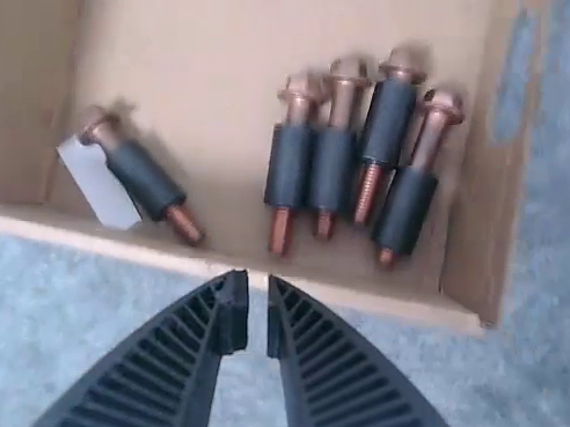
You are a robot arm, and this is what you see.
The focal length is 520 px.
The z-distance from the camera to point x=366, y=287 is 18 cm.
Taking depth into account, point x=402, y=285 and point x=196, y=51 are 14 cm apart.
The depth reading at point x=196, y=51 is 24 cm.
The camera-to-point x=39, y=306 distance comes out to 23 cm.
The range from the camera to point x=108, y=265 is 23 cm.
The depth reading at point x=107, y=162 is 22 cm.
